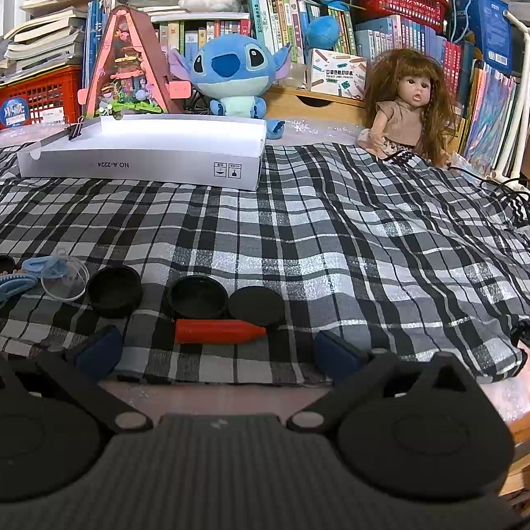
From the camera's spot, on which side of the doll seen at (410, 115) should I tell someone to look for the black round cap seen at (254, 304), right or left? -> Left.
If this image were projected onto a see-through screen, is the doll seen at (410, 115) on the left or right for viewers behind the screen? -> Left.
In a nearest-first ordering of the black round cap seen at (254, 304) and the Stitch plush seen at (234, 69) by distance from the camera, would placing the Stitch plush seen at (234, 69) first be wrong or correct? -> Wrong.
